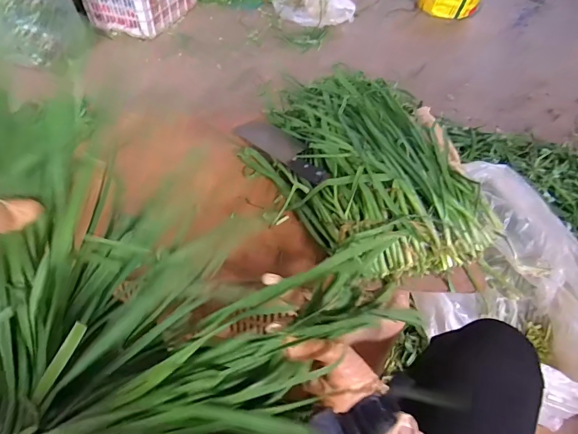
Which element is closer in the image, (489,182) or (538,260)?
(538,260)

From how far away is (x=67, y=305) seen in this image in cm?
38.1

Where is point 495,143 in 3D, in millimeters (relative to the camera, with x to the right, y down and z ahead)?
(661, -236, 1219)

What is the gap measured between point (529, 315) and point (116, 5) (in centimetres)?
198.5

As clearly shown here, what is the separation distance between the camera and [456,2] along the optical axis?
207.1 cm

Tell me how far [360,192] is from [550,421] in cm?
70.4

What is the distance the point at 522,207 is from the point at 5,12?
5.923 ft

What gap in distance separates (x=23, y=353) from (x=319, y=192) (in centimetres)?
42.6

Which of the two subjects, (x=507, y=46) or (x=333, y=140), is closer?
(x=333, y=140)

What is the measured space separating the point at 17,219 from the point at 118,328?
15.8 centimetres

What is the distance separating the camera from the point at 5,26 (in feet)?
4.620

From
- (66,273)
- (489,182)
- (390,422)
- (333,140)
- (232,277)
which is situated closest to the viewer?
(66,273)

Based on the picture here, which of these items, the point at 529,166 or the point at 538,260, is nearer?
the point at 538,260

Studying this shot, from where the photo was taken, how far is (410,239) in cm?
54.0

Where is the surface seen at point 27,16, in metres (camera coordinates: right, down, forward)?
(-0.972, -0.746, 1.417)

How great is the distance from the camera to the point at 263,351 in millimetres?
393

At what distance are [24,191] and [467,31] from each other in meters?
2.342

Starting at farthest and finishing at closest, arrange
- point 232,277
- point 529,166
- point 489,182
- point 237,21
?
point 237,21 → point 529,166 → point 489,182 → point 232,277

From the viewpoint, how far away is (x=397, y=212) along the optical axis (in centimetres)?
54.8

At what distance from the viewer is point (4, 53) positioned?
1.454 meters

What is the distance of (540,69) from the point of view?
193.7 cm

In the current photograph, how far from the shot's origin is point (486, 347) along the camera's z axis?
1.735 feet

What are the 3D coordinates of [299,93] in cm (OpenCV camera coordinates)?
(2.2, -25.1, 77.5)
